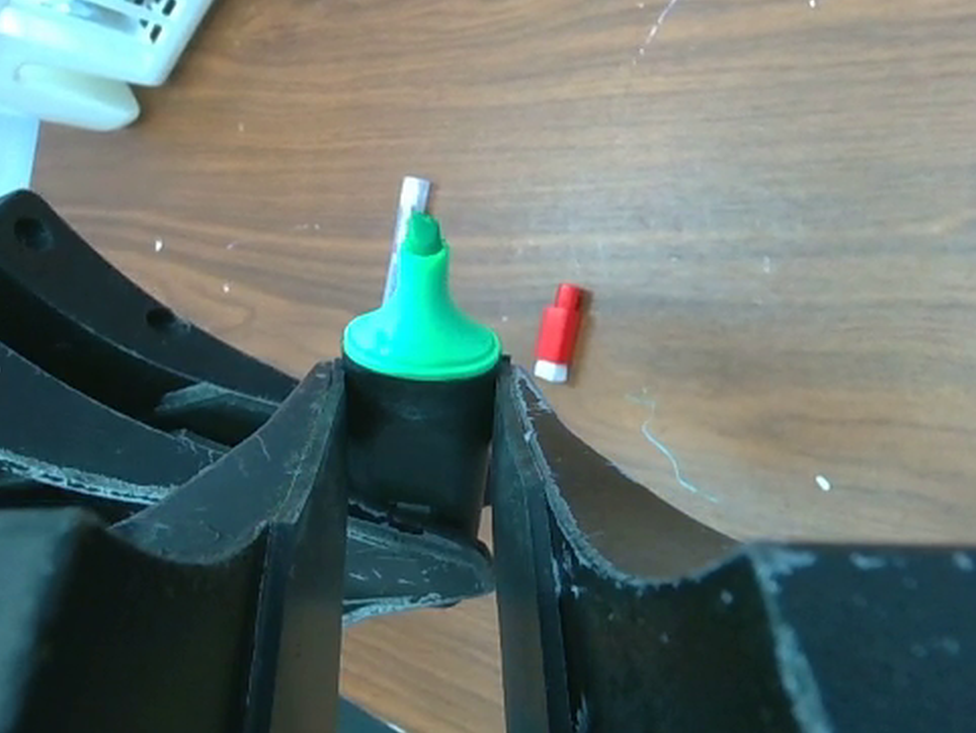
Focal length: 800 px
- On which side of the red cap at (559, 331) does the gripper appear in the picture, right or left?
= left
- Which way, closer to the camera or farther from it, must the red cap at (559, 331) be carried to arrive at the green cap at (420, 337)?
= closer
